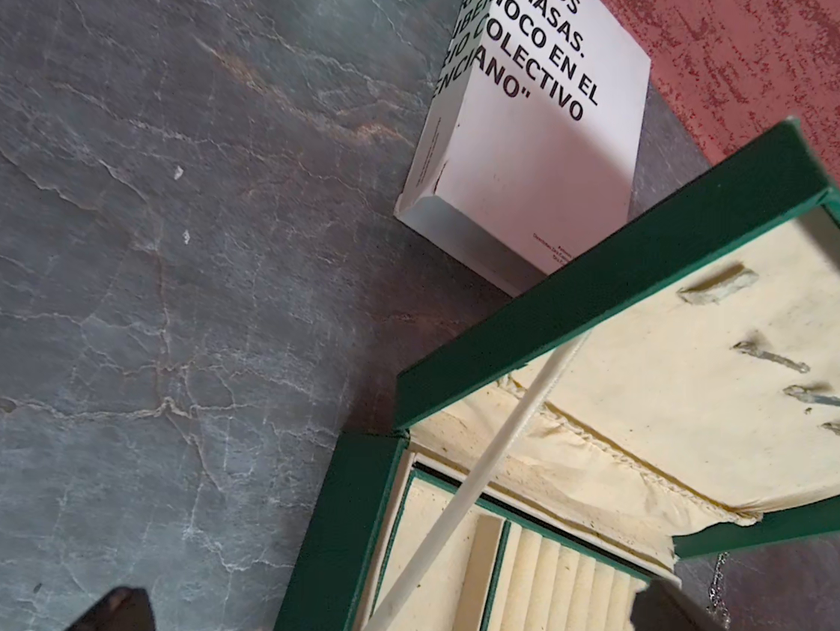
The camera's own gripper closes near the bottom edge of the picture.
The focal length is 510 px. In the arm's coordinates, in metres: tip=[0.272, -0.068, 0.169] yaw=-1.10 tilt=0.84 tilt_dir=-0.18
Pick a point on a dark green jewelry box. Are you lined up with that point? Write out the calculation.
Dark green jewelry box: pixel (767, 185)
Spot straight below the gripper: (191, 496)
Offset right in the image ≈ 0.091 m
Offset up in the image ≈ 0.087 m
Image right, in the arm's axes = (cos(yaw), sin(yaw)) = (cos(-1.10), sin(-1.10)) = (0.454, -0.891)
Image up, in the arm's axes = (-sin(yaw), cos(yaw)) = (0.891, 0.454)
Move = offset right × image right + offset up × image up = 0.091 × (0.454, -0.891) + 0.087 × (0.891, 0.454) = (0.119, -0.042) m
New position = tip + move = (0.272, -0.068) + (0.119, -0.042) = (0.391, -0.110) m
Length of the move = √(0.119² + (-0.042)²) = 0.126 m
Lined up (within 0.02 m)? 0.126 ≥ 0.02, so no
